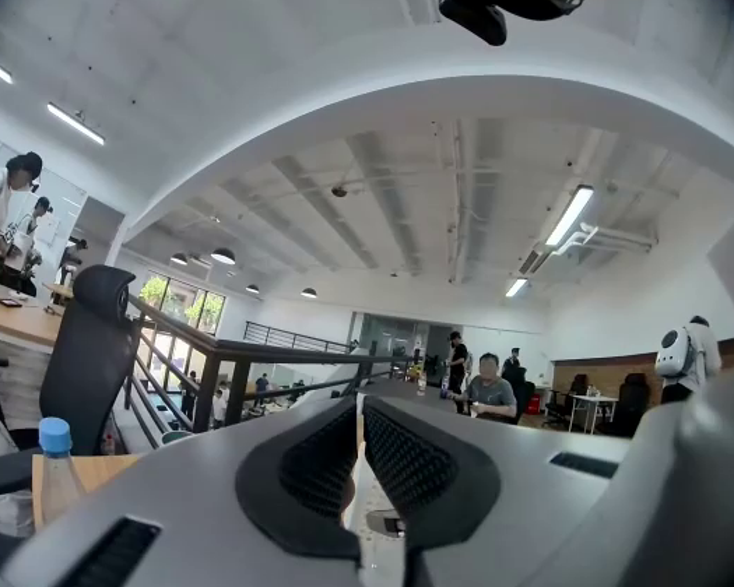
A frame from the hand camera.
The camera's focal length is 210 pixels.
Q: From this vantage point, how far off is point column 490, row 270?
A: The depth is 4967 mm.
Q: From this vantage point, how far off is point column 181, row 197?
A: The depth is 1713 mm.
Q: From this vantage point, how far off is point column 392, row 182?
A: The depth is 3202 mm.
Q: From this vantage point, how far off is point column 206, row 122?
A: The depth is 2086 mm.
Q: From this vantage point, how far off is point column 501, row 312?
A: The depth is 5040 mm.
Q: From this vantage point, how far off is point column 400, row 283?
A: The depth is 6113 mm.
